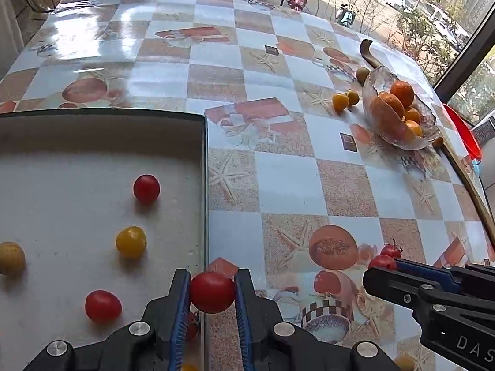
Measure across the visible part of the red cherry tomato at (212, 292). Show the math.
Physical size ≈ 1.9 cm
Opposite edges: (212, 271), (212, 313)
Apparent size = 313 - 271 = 42 px
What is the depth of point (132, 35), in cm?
31.5
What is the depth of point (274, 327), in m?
0.077
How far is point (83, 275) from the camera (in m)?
0.177
